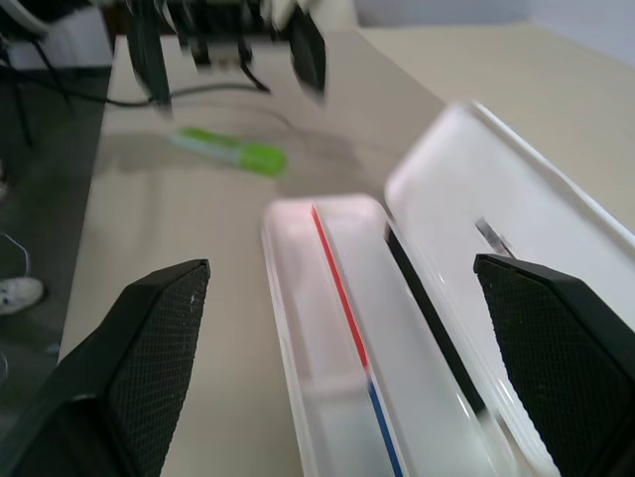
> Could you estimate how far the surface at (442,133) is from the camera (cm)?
Approximately 24.5 cm.
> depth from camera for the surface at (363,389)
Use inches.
About 7.7 in.
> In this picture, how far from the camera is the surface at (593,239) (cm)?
Roughly 16.1 cm.
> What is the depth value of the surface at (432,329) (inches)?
8.7 in from the camera.
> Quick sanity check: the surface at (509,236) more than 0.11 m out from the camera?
Yes
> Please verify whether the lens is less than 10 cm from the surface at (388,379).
No
